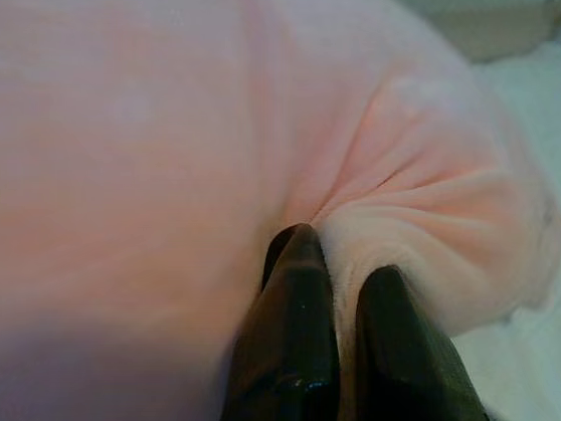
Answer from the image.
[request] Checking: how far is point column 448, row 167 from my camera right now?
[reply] Roughly 11.9 cm
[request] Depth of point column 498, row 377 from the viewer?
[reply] Roughly 30.1 cm
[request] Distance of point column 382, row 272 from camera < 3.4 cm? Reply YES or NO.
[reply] NO
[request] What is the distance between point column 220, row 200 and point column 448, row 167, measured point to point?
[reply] Roughly 7.0 cm
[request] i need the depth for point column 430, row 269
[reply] Roughly 10.0 cm
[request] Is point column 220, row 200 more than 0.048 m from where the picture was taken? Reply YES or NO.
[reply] YES
